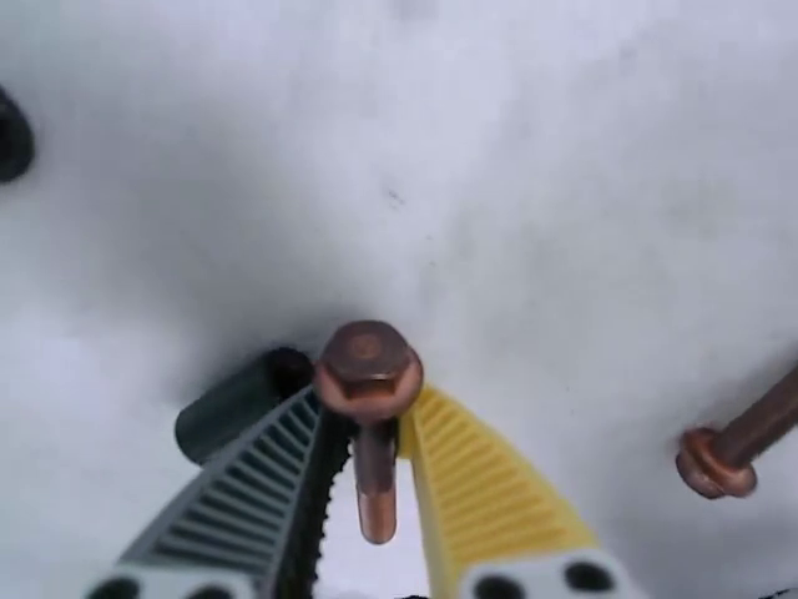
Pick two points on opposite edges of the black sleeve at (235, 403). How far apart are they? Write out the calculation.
Actual size ≈ 3.9 cm
Edge pixels: (179, 447), (303, 352)
Size in the image = √((303 - 179)² + (447 - 352)²) = 156 px
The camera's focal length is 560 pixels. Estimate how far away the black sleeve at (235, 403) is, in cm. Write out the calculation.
Distance from the camera = focal length · actual size / size in the image = 560 · 3.9 / 156 = 14.0 cm
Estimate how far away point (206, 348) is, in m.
0.139
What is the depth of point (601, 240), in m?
0.113
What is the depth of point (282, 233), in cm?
11.5
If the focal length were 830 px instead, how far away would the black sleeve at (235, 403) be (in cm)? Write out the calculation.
Distance from the camera = focal length · actual size / size in the image = 830 · 3.9 / 156 = 20.8 cm
